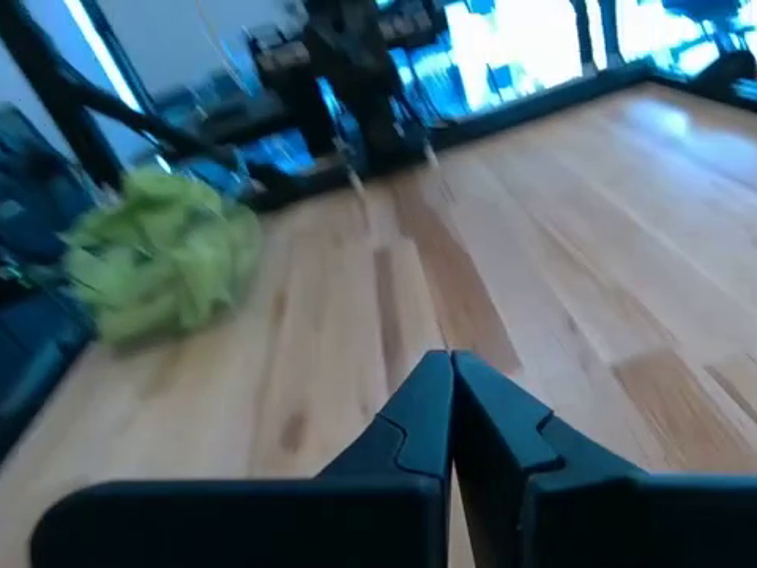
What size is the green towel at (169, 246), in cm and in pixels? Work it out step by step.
Actual size ≈ 17.8 cm
Edge pixels: (80, 299), (240, 206)
Size in pixels = sqrt((240 - 80)^2 + (299 - 206)^2) = 185 px
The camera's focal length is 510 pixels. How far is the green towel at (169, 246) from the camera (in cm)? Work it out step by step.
Distance from the camera = focal length * actual size / size in pixels = 510 * 17.8 / 185 = 49.1 cm
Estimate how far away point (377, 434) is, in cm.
6.8
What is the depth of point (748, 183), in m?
0.412
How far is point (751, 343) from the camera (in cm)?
27.9
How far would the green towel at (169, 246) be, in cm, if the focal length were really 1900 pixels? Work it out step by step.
Distance from the camera = focal length * actual size / size in pixels = 1900 * 17.8 / 185 = 182.8 cm
